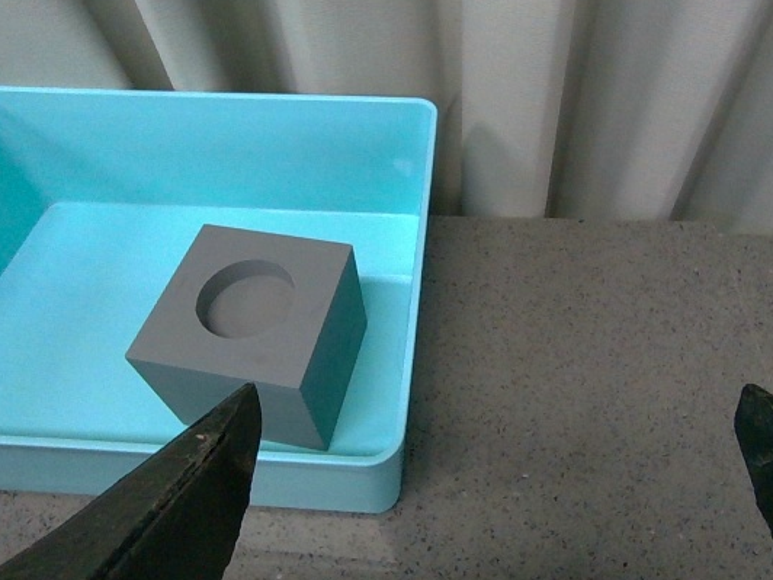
the round-recess cube approach depth from the jaw tips - 162 millimeters
the round-recess cube horizontal side vs hand - left
